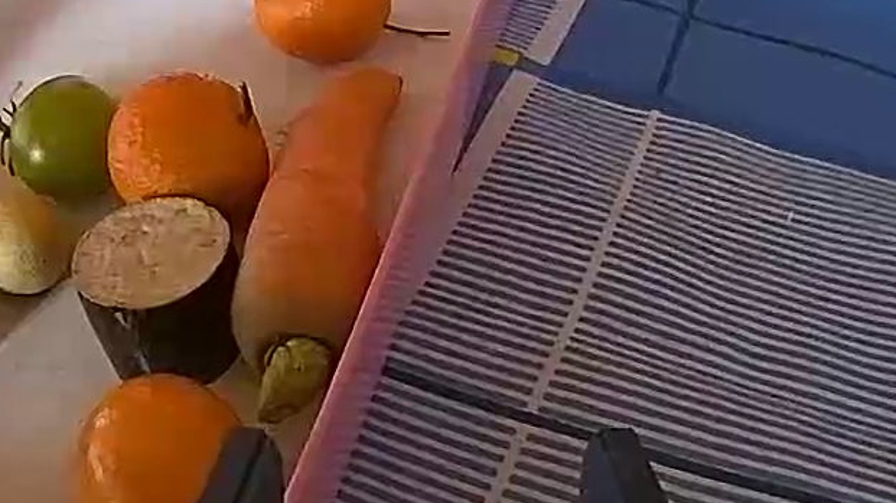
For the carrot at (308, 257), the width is 2.7 cm.
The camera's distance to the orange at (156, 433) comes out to 14.4 cm.
